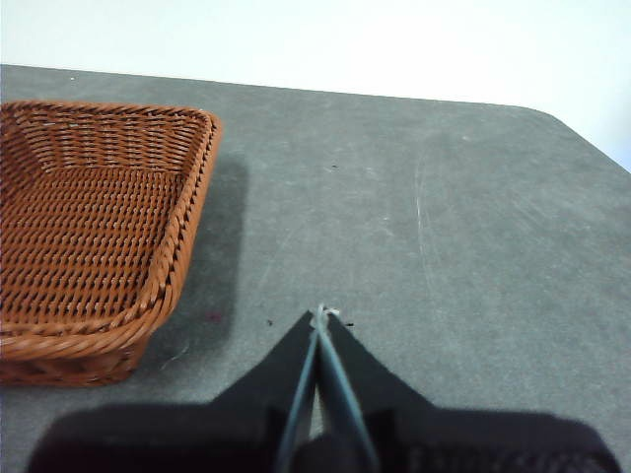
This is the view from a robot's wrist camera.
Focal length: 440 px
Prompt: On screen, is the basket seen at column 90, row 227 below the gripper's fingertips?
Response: No.

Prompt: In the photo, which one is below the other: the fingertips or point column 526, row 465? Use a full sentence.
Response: In the photo, point column 526, row 465 is below the fingertips.

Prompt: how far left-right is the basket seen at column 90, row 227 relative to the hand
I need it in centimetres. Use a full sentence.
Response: To line the gripper up with the basket, it needs to move 17.7 centimeters left.

